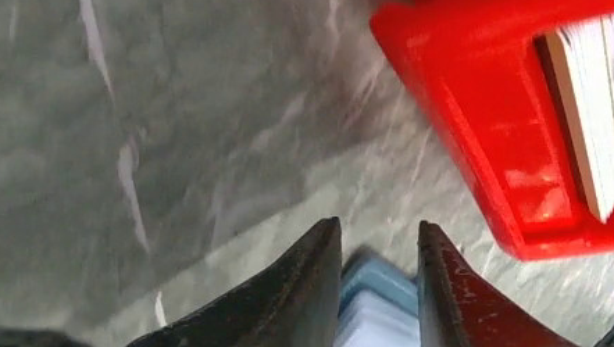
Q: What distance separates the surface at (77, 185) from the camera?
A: Approx. 12.2 cm
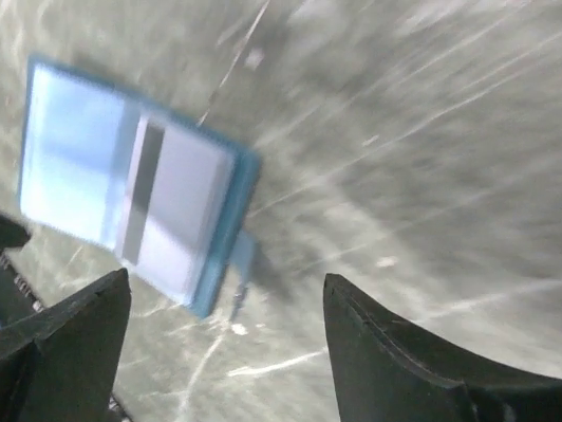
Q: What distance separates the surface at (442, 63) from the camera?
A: Approx. 18.1 cm
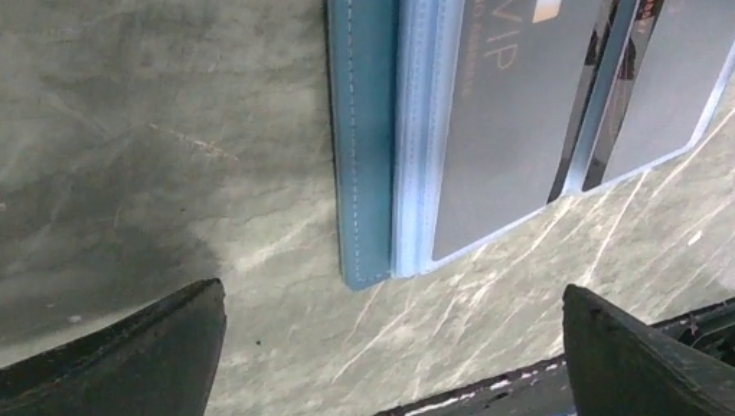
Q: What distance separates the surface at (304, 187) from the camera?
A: Approx. 15.5 cm
